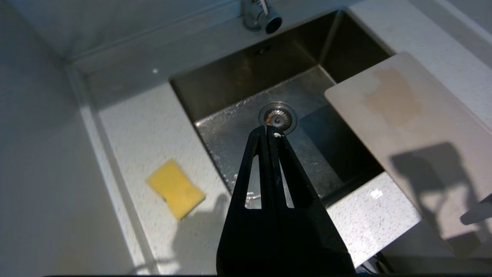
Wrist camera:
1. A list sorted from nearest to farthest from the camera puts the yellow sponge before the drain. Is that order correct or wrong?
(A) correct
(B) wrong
(A) correct
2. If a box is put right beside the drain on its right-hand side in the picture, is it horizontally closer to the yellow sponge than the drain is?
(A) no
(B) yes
(A) no
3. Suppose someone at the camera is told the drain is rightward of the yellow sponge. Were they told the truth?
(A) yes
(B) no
(A) yes
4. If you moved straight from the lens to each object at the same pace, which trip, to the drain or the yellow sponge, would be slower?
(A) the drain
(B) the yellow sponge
(A) the drain
